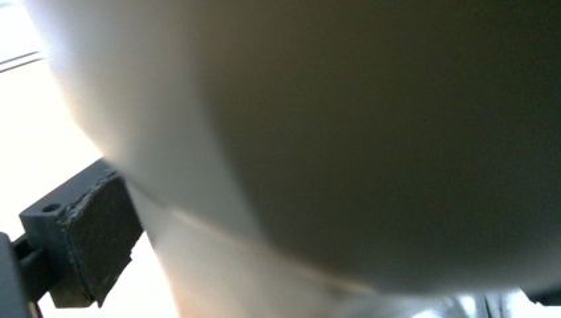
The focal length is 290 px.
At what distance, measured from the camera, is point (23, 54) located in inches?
8.89

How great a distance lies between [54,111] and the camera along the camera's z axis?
197 mm

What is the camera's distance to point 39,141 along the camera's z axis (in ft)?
0.574

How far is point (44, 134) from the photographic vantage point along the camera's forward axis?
18.0 centimetres

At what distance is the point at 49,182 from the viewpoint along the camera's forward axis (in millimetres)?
155

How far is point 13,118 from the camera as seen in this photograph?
0.608 ft

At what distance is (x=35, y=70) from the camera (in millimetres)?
229

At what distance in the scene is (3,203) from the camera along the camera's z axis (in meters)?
0.141
